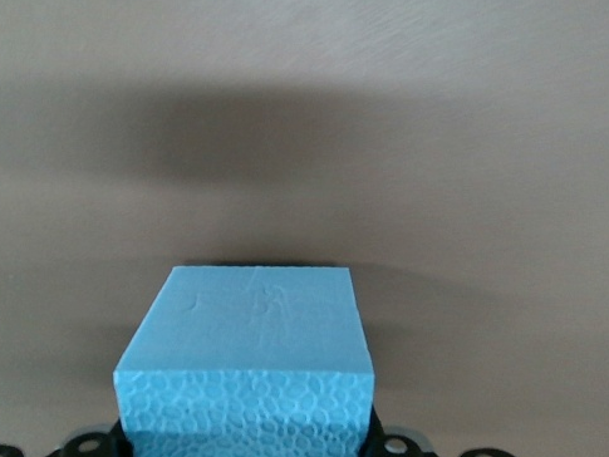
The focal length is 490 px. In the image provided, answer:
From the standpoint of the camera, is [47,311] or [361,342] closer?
[361,342]

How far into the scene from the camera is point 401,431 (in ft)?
0.41

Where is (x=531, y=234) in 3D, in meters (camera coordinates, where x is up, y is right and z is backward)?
(-0.002, 0.083, -0.179)

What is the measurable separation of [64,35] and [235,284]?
99mm

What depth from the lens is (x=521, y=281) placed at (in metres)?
0.18

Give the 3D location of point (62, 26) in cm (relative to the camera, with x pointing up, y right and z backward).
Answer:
(6.5, -7.8, -15.2)

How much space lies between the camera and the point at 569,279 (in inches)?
7.31

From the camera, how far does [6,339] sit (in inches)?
7.42

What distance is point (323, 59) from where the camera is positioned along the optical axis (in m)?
0.16

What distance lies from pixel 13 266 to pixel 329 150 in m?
0.13

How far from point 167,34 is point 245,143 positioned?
1.70 inches

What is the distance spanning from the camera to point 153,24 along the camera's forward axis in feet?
0.50

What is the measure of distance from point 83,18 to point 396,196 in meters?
0.12

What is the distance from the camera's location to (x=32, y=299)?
0.600 ft

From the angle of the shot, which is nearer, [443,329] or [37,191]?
[37,191]

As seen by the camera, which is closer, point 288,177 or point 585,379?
point 288,177

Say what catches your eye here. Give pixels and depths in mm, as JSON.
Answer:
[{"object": "blue block", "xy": [245, 374], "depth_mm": 121}]

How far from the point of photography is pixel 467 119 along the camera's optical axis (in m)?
0.17
